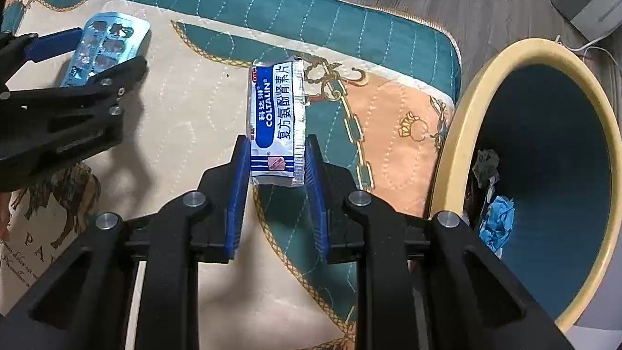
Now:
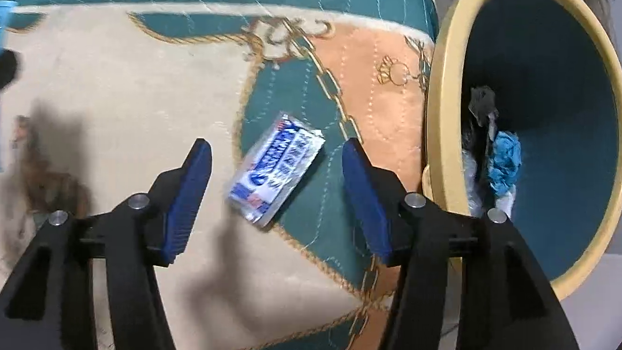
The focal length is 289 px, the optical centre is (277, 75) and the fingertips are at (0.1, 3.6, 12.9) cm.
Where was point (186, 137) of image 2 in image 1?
[210, 153]
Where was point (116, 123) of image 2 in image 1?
[141, 126]
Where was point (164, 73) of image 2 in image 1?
[198, 87]
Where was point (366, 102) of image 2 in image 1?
[384, 152]
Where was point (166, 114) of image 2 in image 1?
[193, 126]
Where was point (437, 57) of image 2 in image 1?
[456, 119]
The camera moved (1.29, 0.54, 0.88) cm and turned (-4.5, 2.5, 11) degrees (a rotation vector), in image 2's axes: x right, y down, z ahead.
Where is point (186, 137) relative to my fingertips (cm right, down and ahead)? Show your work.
Same point in image 1: (210, 153)
Lens distortion: small
With the camera's turn undone = (210, 153) rotated by (4.5, -2.5, -11) degrees = (212, 142)
Parallax in x = 212 - 186 = 26 px
Pixels from centre = 212 - 277 = -65 px
Depth = (focal length × move right - pixels from centre × move ahead) / parallax = (289 × 1.29 - (-65) × 0.88) / 26 = (372.81 - (-57.2)) / 26 = 430.01 / 26 = 16.5 cm
Right of the camera ≈ -5.4 cm
Down from the camera ≈ 3.7 cm
From the fingertips = (right, down, depth) - fingertips = (-5.4, 3.7, 16.5) - (0.1, 3.6, 12.9) = (-5.5, 0.1, 3.6) cm
Is that point where the fingertips would close? no
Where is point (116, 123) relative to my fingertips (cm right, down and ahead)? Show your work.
Same point in image 1: (141, 126)
Lens distortion: too large to triangulate
Depth by eye ≈ 16.6 cm
Right of the camera ≈ -10.5 cm
Down from the camera ≈ 3.1 cm
From the fingertips = (right, down, depth) - fingertips = (-10.5, 3.1, 16.6) - (0.1, 3.6, 12.9) = (-10.6, -0.5, 3.7) cm
Is that point where the fingertips would close? no
